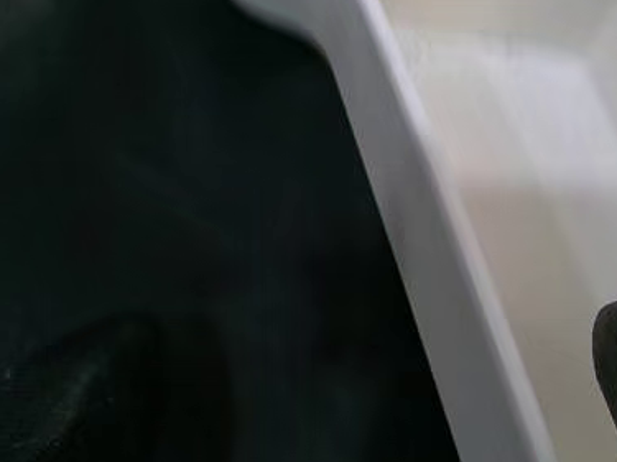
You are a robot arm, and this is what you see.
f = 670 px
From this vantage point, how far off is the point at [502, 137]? 164 mm
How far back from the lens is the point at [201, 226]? 133 mm
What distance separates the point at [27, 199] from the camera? 128 mm
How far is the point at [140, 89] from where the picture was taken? 145 mm
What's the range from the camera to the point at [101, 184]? 134 mm
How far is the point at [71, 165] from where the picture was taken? 134 mm
